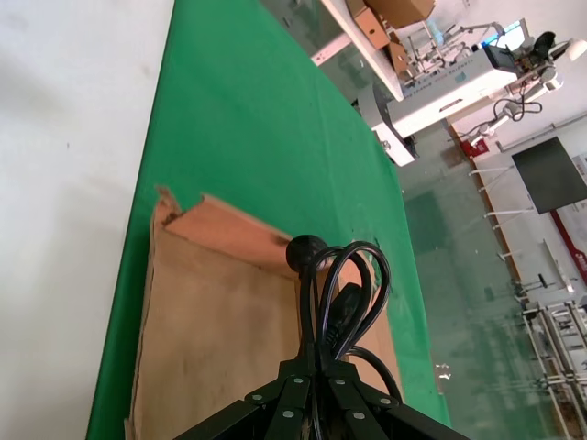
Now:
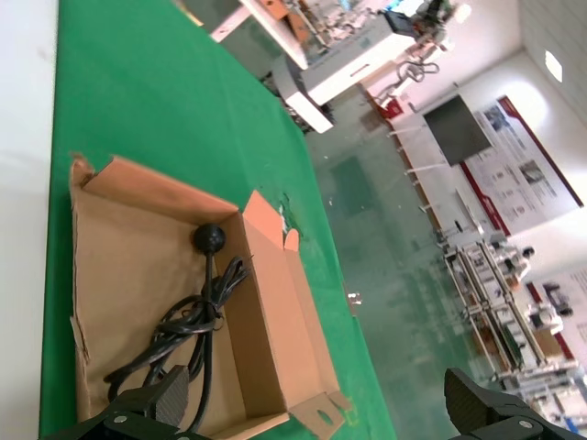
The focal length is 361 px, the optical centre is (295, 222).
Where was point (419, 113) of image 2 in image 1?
[507, 153]
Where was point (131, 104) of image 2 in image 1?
[228, 129]
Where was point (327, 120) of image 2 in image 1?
[409, 153]
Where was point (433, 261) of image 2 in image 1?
[508, 315]
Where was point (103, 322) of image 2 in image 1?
[163, 406]
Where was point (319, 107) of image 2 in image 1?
[402, 140]
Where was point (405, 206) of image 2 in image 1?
[482, 251]
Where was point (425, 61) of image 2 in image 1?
[526, 100]
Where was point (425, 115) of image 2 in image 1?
[513, 156]
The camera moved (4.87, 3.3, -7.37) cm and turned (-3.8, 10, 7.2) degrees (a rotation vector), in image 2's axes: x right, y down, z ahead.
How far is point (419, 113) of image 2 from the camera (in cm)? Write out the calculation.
In image 1: (507, 153)
Lens distortion: small
Corrected for the turn = (507, 153) rotated by (3.8, -10, -7.2) degrees = (421, 114)
Parallax in x = 421 - 419 = 2 px, too small to triangulate
Depth by eye ~ 741.4 cm
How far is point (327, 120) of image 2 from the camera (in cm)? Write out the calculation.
In image 1: (409, 153)
Lens distortion: small
Corrected for the turn = (409, 153) rotated by (3.8, -10, -7.2) degrees = (333, 121)
Parallax in x = 333 - 327 = 6 px, too small to triangulate
Depth by eye ~ 309.8 cm
